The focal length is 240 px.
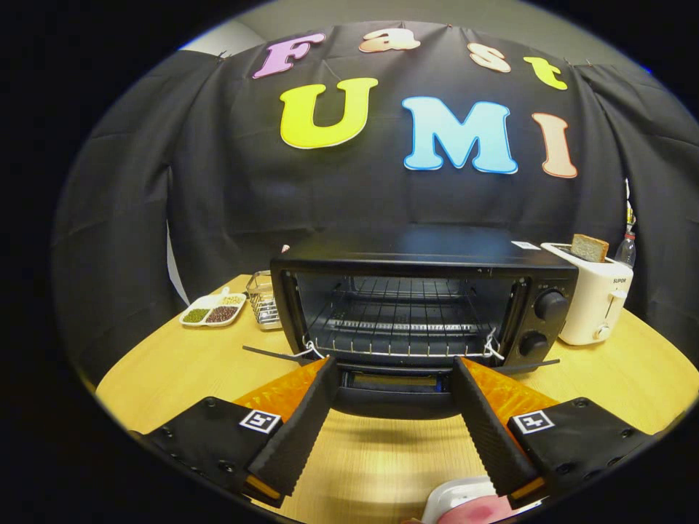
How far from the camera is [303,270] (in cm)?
24.1

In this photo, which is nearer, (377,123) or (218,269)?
(377,123)

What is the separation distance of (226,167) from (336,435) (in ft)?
2.92

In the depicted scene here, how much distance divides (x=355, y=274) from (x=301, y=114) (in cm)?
71.2

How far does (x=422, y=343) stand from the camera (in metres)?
0.30

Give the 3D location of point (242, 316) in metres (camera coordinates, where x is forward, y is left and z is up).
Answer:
(0.479, 0.243, -0.130)

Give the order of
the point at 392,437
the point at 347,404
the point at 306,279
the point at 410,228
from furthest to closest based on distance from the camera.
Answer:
the point at 410,228 → the point at 306,279 → the point at 392,437 → the point at 347,404

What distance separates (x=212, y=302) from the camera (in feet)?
1.75

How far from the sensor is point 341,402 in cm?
13.3

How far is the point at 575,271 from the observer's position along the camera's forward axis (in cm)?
16.4

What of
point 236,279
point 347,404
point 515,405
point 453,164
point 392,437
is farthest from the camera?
point 236,279

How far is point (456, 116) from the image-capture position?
55.5 centimetres

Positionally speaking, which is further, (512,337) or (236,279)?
(236,279)

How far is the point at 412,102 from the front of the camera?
1.868 feet

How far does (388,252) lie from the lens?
9.69 inches

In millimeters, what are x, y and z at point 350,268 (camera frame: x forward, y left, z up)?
(227, -1, -7)

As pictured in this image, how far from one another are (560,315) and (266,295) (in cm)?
45.6

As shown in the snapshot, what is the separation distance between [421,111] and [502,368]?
2.544ft

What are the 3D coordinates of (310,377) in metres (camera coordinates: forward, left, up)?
(0.120, 0.025, -0.073)

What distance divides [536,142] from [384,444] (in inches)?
37.88

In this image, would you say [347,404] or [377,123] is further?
[377,123]

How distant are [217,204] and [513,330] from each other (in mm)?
899

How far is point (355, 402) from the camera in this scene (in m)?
0.13
